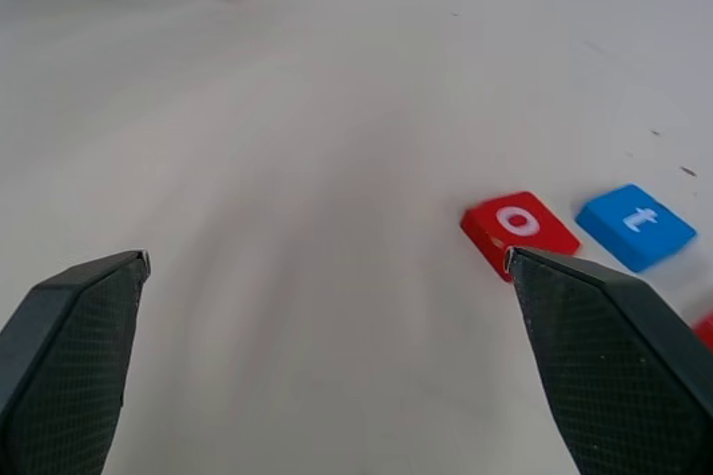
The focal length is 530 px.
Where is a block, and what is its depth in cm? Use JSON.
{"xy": [637, 227], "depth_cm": 19.8}
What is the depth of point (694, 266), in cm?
19.6
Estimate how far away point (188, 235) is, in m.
0.194
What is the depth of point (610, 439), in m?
0.071
